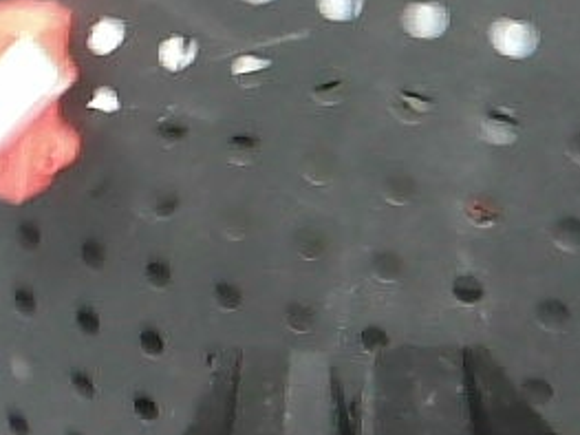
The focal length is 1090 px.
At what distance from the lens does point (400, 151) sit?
195 millimetres

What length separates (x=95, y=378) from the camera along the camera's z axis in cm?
24.1

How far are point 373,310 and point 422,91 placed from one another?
0.04 m

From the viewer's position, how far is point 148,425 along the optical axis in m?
0.24

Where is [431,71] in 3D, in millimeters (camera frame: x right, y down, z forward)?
(25, -25, 188)

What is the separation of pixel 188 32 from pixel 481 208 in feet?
0.21

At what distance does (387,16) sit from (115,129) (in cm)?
6.3

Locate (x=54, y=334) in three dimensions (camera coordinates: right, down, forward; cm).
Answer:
(-5.1, 2.5, 24.2)

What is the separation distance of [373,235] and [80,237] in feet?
0.21

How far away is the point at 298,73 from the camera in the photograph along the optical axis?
199 millimetres

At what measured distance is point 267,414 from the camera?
9.7 centimetres

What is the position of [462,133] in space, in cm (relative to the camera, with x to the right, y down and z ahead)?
(3.0, -1.5, 18.9)

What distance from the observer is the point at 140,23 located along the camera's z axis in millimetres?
210

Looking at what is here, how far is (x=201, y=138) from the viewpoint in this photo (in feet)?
0.69

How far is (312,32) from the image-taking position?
19.5cm

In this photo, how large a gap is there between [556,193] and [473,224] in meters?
0.02

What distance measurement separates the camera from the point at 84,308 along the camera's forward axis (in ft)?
0.78

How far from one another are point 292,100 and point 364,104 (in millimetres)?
14

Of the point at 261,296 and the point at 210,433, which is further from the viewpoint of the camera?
the point at 261,296
